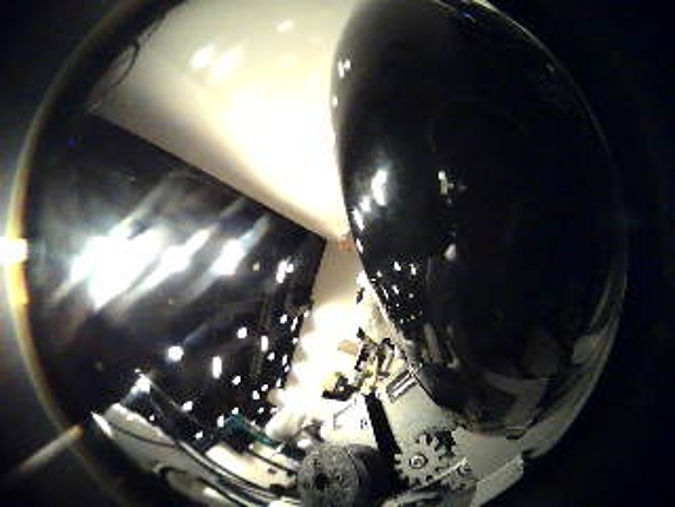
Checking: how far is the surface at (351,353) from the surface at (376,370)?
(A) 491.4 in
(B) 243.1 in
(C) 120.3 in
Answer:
C
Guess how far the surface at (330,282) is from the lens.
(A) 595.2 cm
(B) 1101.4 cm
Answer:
A
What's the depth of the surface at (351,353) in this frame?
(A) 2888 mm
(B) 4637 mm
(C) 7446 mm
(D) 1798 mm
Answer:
B
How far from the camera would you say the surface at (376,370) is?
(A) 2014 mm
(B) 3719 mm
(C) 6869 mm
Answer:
A
